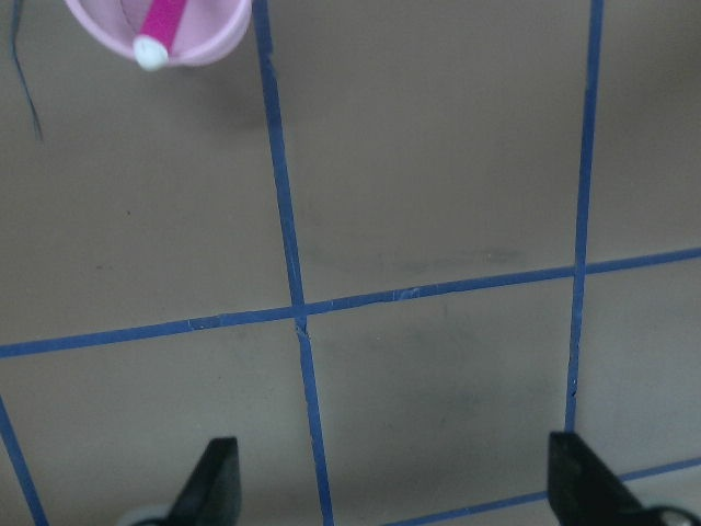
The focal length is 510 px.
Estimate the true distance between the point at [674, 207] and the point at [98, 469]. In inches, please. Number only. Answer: 21
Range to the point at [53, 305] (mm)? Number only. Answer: 375
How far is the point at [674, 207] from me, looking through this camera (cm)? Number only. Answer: 43
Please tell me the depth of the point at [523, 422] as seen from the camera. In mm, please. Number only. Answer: 476
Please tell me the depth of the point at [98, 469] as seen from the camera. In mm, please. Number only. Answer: 423
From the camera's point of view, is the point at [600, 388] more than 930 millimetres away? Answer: Nope.
